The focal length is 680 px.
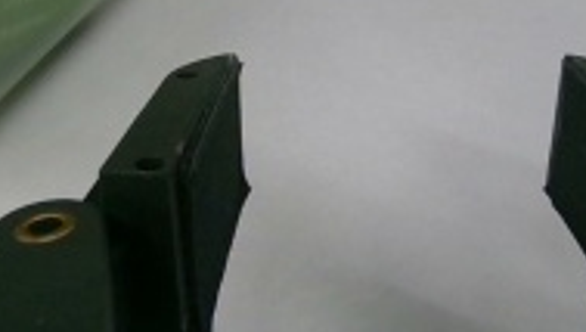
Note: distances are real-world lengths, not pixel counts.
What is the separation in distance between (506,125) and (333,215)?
46 millimetres

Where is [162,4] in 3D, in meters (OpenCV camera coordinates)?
(-0.036, -0.045, 0.185)

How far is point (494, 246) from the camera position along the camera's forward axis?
0.437 ft

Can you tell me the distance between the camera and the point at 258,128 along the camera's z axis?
15.6 centimetres

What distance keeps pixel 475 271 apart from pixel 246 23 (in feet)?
0.293

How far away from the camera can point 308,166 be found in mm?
149

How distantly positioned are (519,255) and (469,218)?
1.2cm

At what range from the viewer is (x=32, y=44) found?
0.161m

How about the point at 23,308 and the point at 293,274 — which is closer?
the point at 23,308

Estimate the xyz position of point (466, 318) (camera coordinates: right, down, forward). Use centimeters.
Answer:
(3.2, 2.7, 12.5)

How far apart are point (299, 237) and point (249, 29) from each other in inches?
2.55

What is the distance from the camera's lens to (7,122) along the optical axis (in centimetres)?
16.3

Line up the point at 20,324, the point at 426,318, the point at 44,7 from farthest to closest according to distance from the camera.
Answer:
the point at 44,7, the point at 426,318, the point at 20,324

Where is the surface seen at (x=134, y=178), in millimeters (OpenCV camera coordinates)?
(-16, 1, 72)

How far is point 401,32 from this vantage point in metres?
0.172

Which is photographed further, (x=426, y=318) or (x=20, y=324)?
(x=426, y=318)

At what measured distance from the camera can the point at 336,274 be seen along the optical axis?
132 mm

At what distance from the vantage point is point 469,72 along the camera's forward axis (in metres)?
0.162

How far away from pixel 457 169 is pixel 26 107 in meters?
0.102

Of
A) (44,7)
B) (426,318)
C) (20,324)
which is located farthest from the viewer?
(44,7)

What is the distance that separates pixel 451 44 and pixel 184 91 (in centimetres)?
9.8

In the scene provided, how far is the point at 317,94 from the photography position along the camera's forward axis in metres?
0.161

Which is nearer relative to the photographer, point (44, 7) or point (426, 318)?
point (426, 318)
